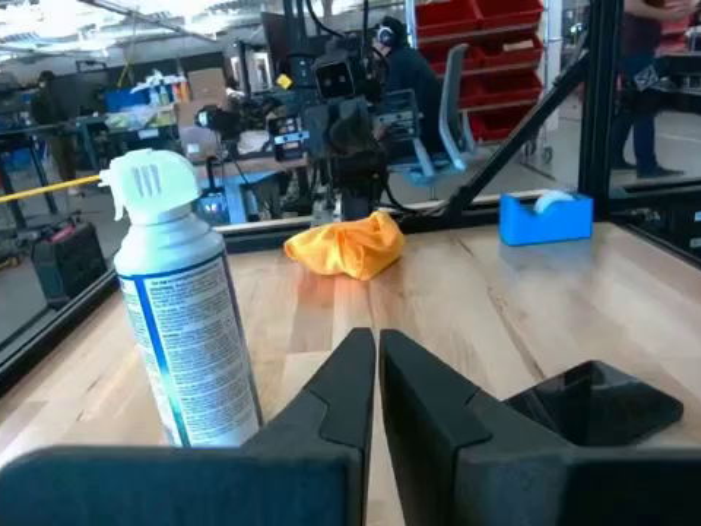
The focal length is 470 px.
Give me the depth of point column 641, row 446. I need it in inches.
roughly 12.2 in
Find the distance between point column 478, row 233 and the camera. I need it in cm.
roughly 74.3 cm
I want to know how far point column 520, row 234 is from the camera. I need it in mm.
roughly 663 mm
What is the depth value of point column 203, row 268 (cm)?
roughly 27.7 cm
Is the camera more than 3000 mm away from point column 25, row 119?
yes
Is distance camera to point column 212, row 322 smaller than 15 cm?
no
